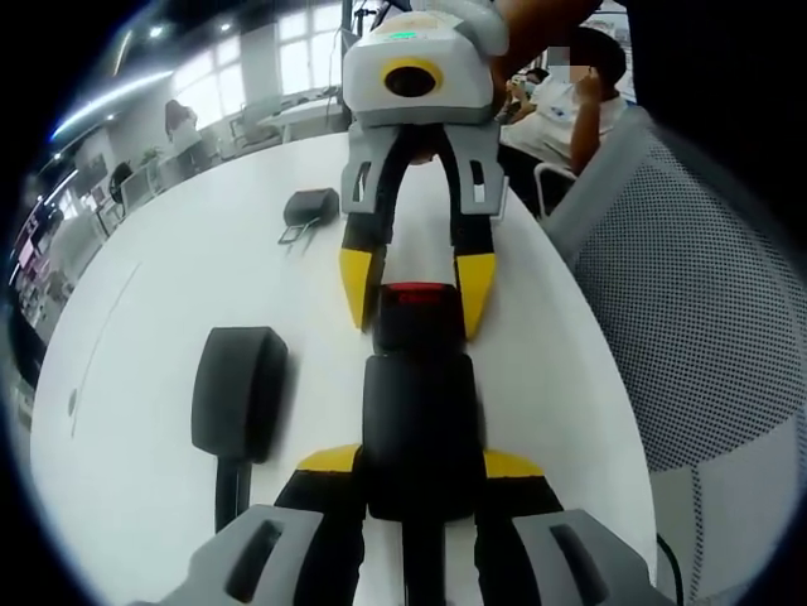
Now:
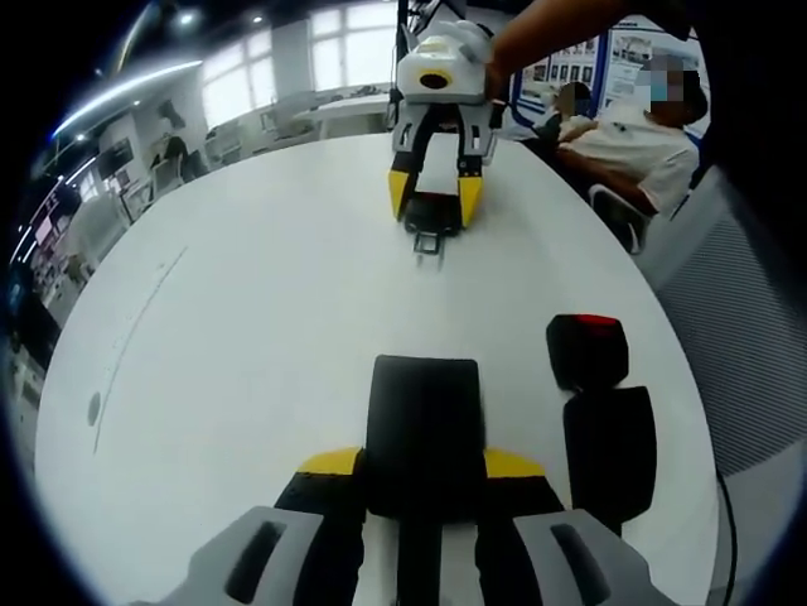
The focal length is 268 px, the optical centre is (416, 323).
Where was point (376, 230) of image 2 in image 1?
[271, 228]
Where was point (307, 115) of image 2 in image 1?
[270, 120]
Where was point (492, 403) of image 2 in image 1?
[312, 366]
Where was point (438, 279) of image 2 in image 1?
[301, 263]
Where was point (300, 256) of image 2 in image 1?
[212, 258]
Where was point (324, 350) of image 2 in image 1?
[208, 328]
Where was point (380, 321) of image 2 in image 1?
[247, 302]
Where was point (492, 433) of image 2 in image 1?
[306, 393]
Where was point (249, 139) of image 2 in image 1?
[219, 147]
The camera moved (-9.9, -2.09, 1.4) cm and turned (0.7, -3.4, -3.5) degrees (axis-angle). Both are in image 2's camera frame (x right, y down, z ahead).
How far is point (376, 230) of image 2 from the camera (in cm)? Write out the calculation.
In image 1: (271, 228)
Lens distortion: too large to triangulate
Depth by eye ~ 24.6 cm
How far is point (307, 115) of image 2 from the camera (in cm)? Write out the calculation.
In image 1: (270, 120)
Lens distortion: too large to triangulate
Depth by eye ~ 134.2 cm
